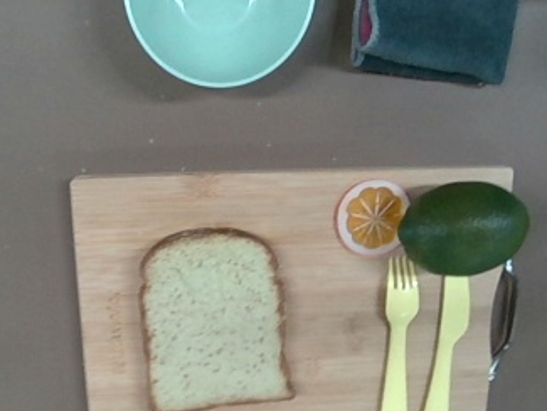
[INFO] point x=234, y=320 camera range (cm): 49.2
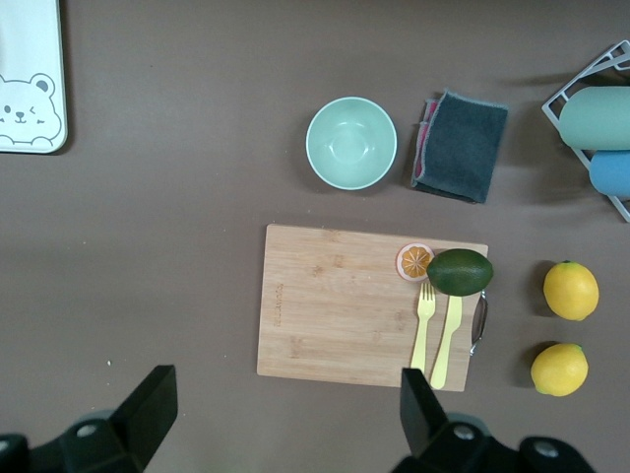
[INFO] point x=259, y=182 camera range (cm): 56.6
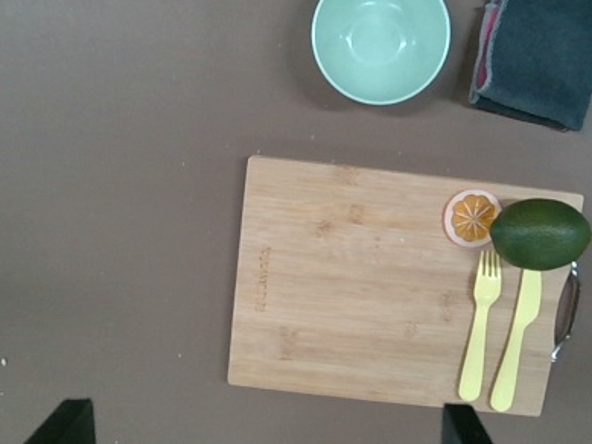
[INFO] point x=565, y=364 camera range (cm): 61.2
